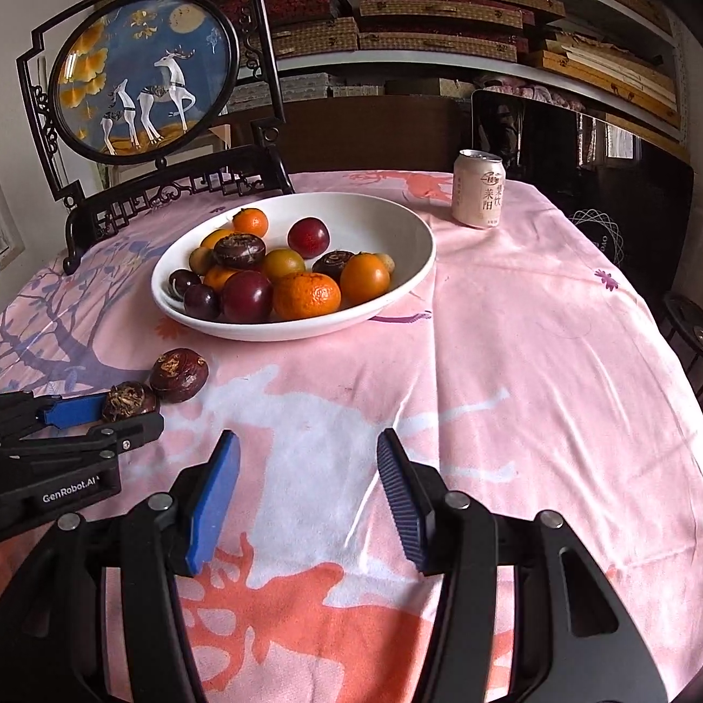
[request] Order the drink can and the chestnut at pixel column 181, row 372 by distance to the camera: which is closest?
[reply] the chestnut
[request] Which is the far one, the smooth orange round fruit at pixel column 304, row 293 or the small orange fruit at pixel column 250, row 220?
[reply] the small orange fruit
[request] I need the actual distance from the smooth orange round fruit at pixel column 304, row 293 to the drink can at pixel column 478, row 172, not the on-screen one.
[reply] 26.8 cm
